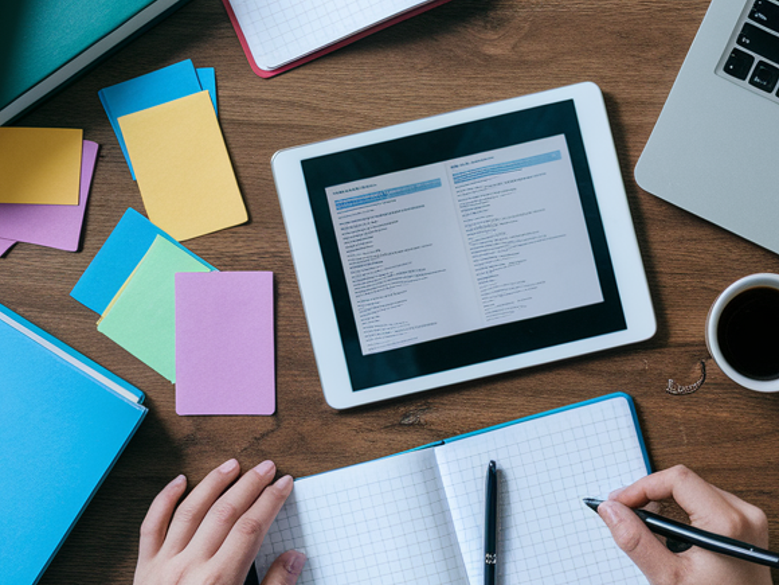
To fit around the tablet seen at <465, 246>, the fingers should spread 0.227 metres.
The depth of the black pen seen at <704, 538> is 0.700 metres.
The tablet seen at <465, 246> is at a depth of 0.775 metres.
